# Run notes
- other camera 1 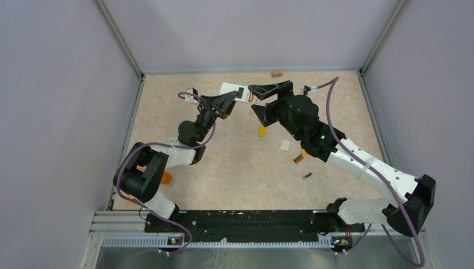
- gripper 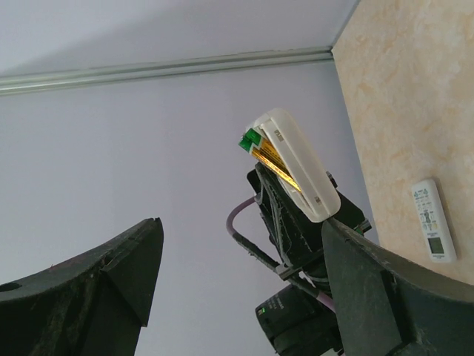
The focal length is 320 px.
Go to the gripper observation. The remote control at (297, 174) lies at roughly 0.131 meters from the camera.
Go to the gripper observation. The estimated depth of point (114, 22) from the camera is 0.658 meters.
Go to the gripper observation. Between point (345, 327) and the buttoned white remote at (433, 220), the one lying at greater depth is the buttoned white remote at (433, 220).
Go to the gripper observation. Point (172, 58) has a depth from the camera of 0.801 meters.
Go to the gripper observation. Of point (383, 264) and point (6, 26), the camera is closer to point (383, 264).
